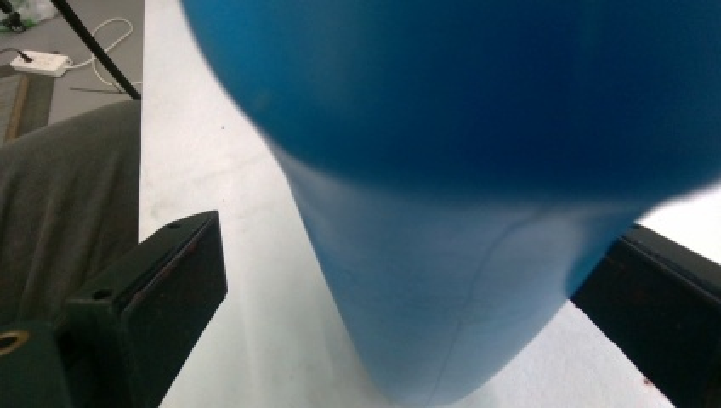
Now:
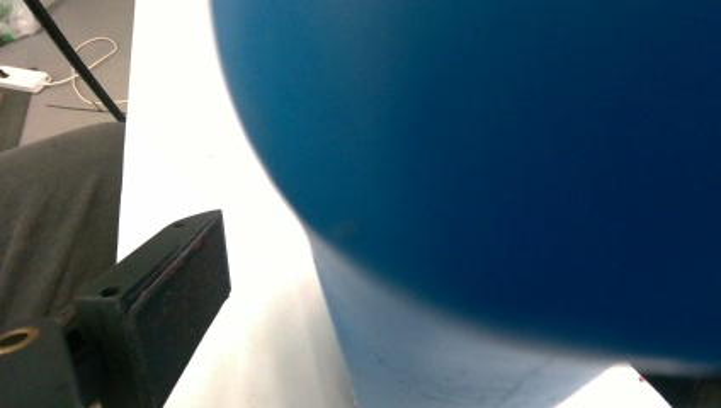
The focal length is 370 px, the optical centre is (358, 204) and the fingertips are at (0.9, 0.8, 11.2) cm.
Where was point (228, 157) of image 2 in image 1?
[239, 129]
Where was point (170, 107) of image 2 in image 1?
[182, 83]
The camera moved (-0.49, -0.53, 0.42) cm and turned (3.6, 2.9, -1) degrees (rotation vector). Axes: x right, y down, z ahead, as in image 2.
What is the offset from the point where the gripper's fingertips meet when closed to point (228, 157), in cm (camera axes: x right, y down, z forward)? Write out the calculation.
In image 1: (239, 129)
Lens distortion: small
Corrected for the turn = (239, 129) rotated by (-3.6, -2.9, 1) degrees = (221, 150)
Disparity in x = 221 - 228 = -7 px, too small to triangulate
Depth ~ 23.3 cm
Right of the camera = (x - centre x) * depth / focal length = (228 - 358) * 23.3 / 370 = -8.2 cm
Down from the camera = (y - centre y) * depth / focal length = (157 - 204) * 23.3 / 370 = -3.0 cm
From the fingertips = (right, down, depth) - fingertips = (-8.2, -3.0, 23.3) - (0.9, 0.8, 11.2) = (-9.1, -3.8, 12.1) cm
Is that point where the fingertips would close? no
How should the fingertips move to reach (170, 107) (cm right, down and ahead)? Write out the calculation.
In image 1: (182, 83)
Lens distortion: small
Corrected for the turn = (182, 83) rotated by (-3.6, -2.9, 1) degrees = (164, 102)
Disparity in x = 164 - 170 = -6 px, too small to triangulate
Depth ~ 26.3 cm
Right of the camera = (x - centre x) * depth / focal length = (170 - 358) * 26.3 / 370 = -13.4 cm
Down from the camera = (y - centre y) * depth / focal length = (107 - 204) * 26.3 / 370 = -6.9 cm
From the fingertips = (right, down, depth) - fingertips = (-13.4, -6.9, 26.3) - (0.9, 0.8, 11.2) = (-14.3, -7.7, 15.1) cm
Is that point where the fingertips would close? no
